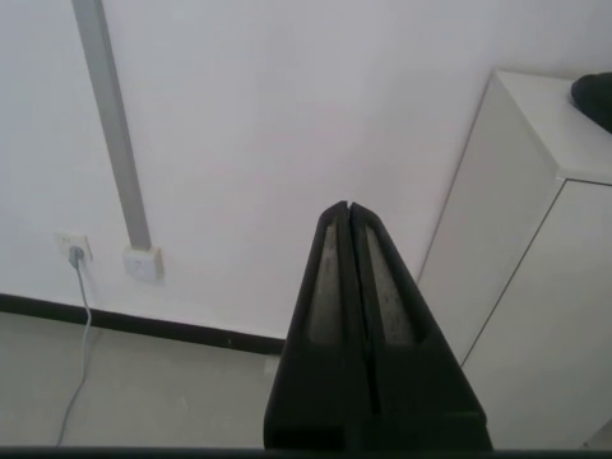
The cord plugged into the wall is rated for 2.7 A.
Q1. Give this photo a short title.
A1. Gripper Facing a White Wall

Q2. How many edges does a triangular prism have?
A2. A triangular prism has nine edges.

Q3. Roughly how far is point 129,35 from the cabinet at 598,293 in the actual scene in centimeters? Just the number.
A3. 76.7

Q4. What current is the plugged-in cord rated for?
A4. The cord is rated for 2.7 A.

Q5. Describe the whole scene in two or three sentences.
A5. The photo looks down at the corner of a plain room with a white wall, a dark baseboard and a pale floor. A white cabinet stands on the right with something dark on top, and wall sockets and a vertical grey strip are on the left. Black gripper fingers reach up from the bottom of the frame.

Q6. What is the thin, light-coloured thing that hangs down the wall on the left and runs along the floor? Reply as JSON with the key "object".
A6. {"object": "power cord"}

